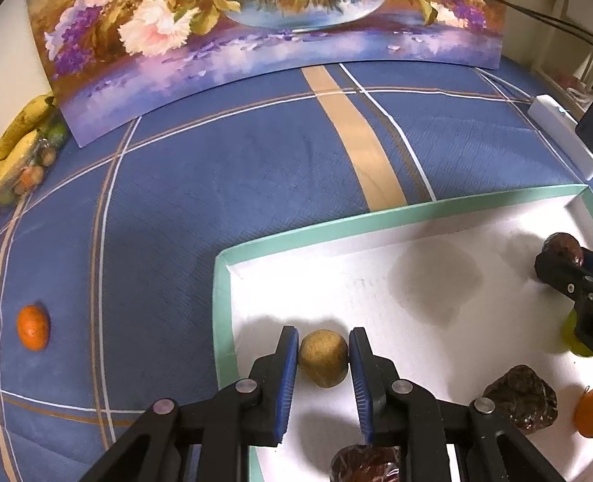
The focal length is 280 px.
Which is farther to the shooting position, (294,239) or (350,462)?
(294,239)

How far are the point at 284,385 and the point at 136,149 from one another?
0.248 m

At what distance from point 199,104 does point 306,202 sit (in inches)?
6.93

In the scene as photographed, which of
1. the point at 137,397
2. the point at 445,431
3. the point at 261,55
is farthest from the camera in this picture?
the point at 261,55

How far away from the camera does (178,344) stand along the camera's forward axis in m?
0.136

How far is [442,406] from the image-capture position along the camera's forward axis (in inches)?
2.43

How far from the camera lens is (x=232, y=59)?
239 millimetres

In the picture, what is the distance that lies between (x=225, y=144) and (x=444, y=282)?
0.600 ft

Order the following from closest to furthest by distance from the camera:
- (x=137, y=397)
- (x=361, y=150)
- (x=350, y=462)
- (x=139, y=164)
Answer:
(x=350, y=462) → (x=137, y=397) → (x=361, y=150) → (x=139, y=164)

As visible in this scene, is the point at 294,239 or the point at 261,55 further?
the point at 261,55

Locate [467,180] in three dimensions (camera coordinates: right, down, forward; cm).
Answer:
(12.1, -4.6, 16.5)

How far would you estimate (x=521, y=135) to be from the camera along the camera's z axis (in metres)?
0.194

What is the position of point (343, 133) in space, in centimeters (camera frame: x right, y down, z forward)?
(3.3, -8.1, 19.1)

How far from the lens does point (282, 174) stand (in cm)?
17.8

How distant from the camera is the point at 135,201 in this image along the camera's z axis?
187 mm

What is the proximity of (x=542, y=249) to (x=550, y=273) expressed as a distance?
0.018m

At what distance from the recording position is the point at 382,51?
0.826ft

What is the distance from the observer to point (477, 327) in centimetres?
12.1

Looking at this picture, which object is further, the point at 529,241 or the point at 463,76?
the point at 463,76

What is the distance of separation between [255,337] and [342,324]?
0.045 meters

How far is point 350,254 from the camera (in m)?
0.148

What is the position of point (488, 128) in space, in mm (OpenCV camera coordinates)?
(178, -112, 196)

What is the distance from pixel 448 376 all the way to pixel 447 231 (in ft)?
0.277
